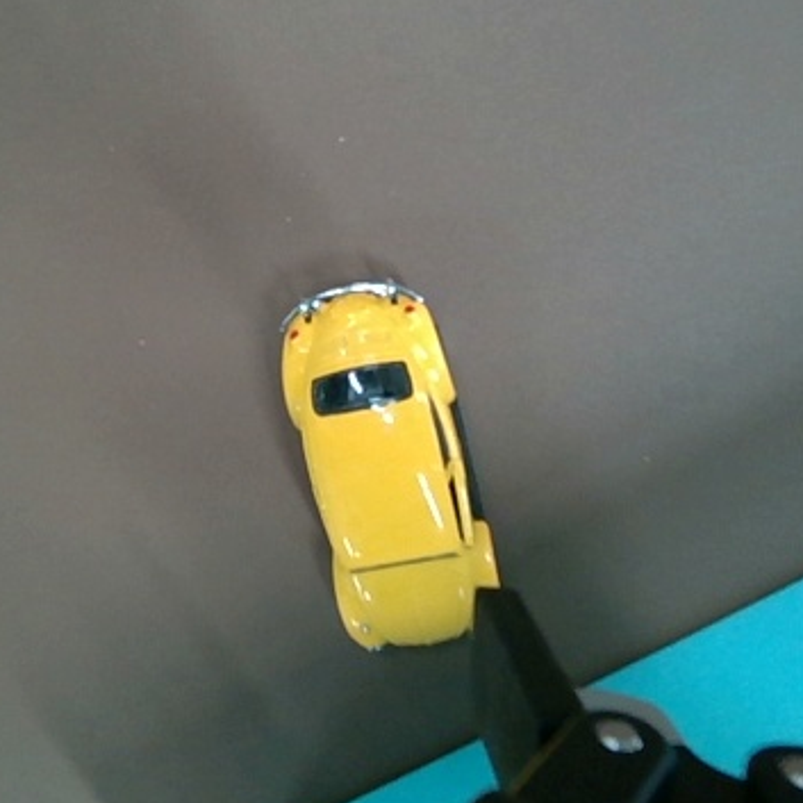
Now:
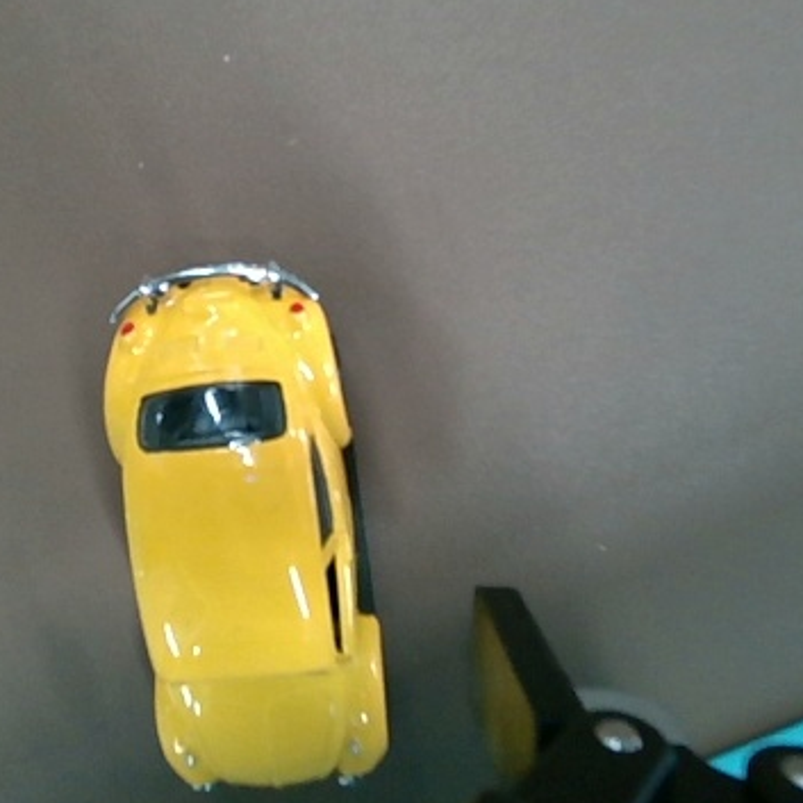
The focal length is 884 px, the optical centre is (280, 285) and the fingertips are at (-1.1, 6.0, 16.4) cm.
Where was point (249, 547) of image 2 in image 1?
[392, 476]
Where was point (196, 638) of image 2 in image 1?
[363, 543]
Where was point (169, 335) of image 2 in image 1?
[324, 337]
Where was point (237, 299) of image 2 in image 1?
[367, 307]
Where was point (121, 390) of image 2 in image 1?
[295, 377]
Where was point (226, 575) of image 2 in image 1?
[378, 497]
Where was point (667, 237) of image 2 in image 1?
[672, 231]
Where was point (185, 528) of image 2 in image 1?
[348, 468]
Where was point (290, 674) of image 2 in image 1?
[430, 559]
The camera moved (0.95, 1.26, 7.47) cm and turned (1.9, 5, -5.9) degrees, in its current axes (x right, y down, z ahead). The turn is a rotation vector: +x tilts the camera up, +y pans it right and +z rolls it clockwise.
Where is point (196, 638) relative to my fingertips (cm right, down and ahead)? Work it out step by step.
In image 1: (363, 543)
Lens distortion: small
Without the rotation = (363, 543) rotated by (-1.9, -5, 5.9) degrees = (258, 578)
Shift in x = 258 - 196 = 62 px
Pixels from centre = 258 - 280 = -22 px
Depth = (focal length * move right - pixels from centre * move ahead) / shift = (884 * 0.95 - (-22) * 7.47) / 62 = (839.8 - (-164.34)) / 62 = 1004.14 / 62 = 16.2 cm
Right of the camera = (x - centre x) * depth / focal length = (196 - 280) * 16.2 / 884 = -1.5 cm
Down from the camera = (y - centre y) * depth / focal length = (638 - 285) * 16.2 / 884 = 6.5 cm
From the fingertips = (right, down, depth) - fingertips = (-1.5, 6.5, 16.2) - (-1.1, 6.0, 16.4) = (-0.4, 0.5, -0.2) cm
Between the fingers? yes
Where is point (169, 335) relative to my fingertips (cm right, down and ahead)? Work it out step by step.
In image 1: (324, 337)
Lens distortion: small
Without the rotation = (324, 337) rotated by (-1.9, -5, 5.9) degrees = (240, 367)
Shift in x = 240 - 169 = 71 px
Pixels from centre = 240 - 280 = -40 px
Depth = (focal length * move right - pixels from centre * move ahead) / shift = (884 * 0.95 - (-40) * 7.47) / 71 = (839.8 - (-298.8)) / 71 = 1138.6 / 71 = 16.0 cm
Right of the camera = (x - centre x) * depth / focal length = (169 - 280) * 16.0 / 884 = -2.0 cm
Down from the camera = (y - centre y) * depth / focal length = (335 - 285) * 16.0 / 884 = 0.9 cm
From the fingertips = (right, down, depth) - fingertips = (-2.0, 0.9, 16.0) - (-1.1, 6.0, 16.4) = (-0.9, -5.1, -0.4) cm
Between the fingers? no
